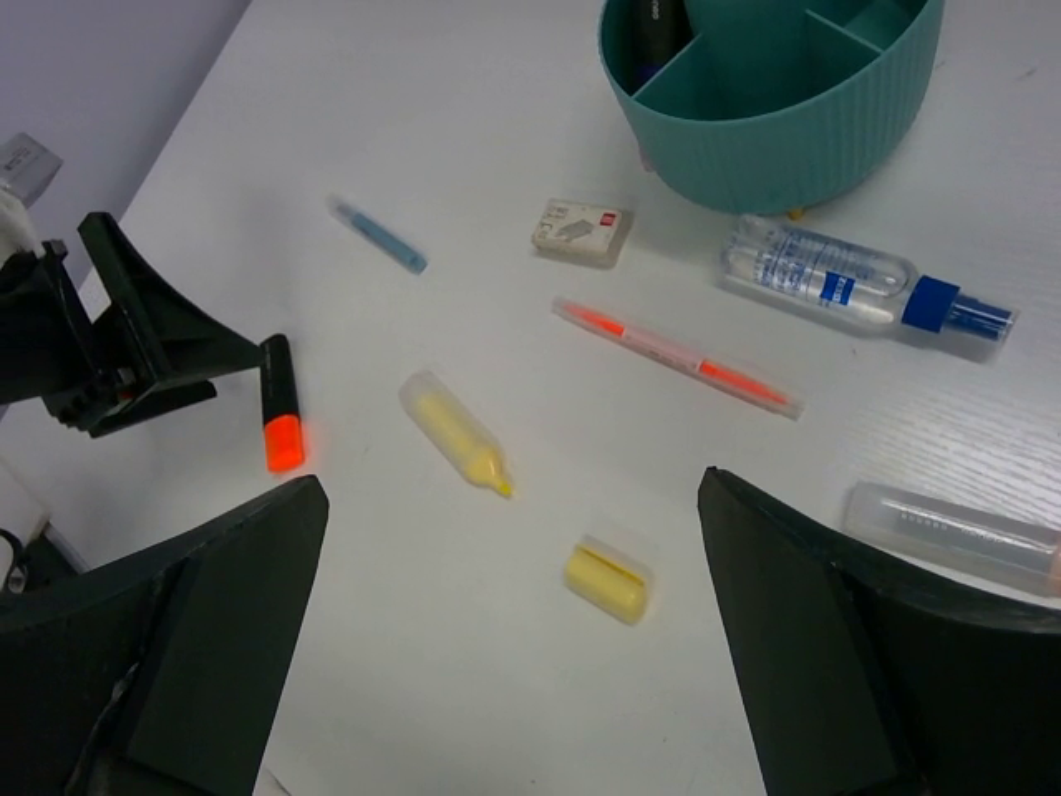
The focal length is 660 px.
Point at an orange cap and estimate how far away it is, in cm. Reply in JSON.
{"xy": [285, 451], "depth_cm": 43.4}
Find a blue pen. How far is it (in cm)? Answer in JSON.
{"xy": [355, 219], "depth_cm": 49.2}
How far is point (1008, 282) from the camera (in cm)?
29.2
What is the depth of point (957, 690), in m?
0.059
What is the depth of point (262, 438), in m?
0.465
